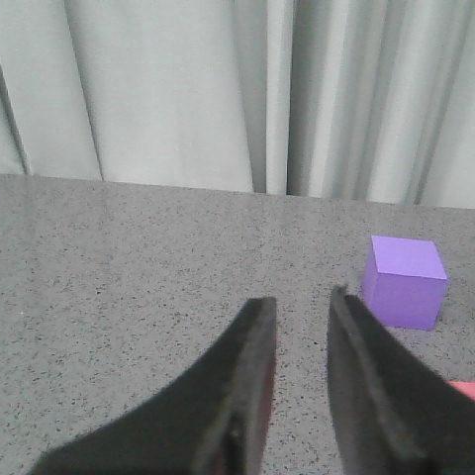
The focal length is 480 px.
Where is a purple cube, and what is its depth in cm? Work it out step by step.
Location: (405, 281)
Edge pixels: (400, 326), (409, 239)
Apparent span = sqrt((409 - 400)^2 + (326 - 239)^2) = 87 px
Real span ≈ 8.2 cm
Depth = focal length * real span / apparent span = 480 * 8.2 / 87 = 45.2 cm
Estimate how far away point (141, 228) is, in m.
0.553
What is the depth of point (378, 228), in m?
0.603
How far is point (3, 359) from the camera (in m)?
0.377
